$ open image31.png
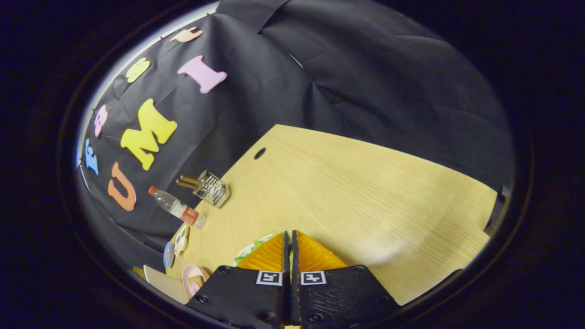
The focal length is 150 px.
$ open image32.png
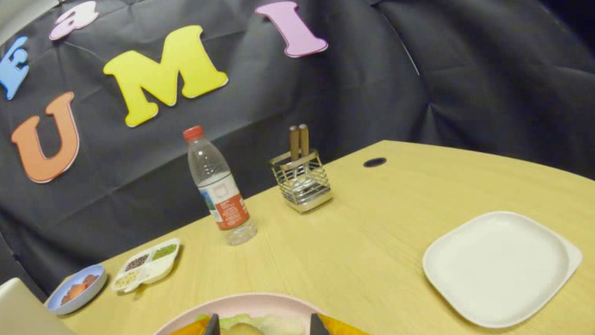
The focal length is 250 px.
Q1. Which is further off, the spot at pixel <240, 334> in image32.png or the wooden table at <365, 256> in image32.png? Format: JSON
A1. {"result": "wooden table at <365, 256> in image32.png"}

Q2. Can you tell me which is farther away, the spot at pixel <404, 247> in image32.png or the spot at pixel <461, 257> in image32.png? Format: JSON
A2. {"result": "spot at pixel <404, 247> in image32.png"}

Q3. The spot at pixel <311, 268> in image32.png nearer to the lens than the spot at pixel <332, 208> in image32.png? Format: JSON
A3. {"result": true}

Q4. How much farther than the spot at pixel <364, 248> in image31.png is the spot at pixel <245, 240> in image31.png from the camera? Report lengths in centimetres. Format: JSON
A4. {"result_cm": 11.7}

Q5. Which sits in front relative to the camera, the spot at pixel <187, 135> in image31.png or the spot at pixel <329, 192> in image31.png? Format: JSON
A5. {"result": "spot at pixel <329, 192> in image31.png"}

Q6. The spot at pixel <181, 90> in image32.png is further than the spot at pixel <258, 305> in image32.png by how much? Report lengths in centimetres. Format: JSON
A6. {"result_cm": 50.1}

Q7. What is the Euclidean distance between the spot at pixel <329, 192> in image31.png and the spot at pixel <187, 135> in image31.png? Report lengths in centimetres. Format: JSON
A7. {"result_cm": 75.2}

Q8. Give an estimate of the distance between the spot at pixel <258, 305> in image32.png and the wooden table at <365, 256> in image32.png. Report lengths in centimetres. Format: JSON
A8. {"result_cm": 13.9}

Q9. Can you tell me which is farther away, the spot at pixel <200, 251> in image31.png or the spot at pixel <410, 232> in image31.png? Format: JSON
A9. {"result": "spot at pixel <200, 251> in image31.png"}

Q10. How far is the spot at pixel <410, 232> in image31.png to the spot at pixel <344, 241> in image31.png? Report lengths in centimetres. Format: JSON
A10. {"result_cm": 8.1}

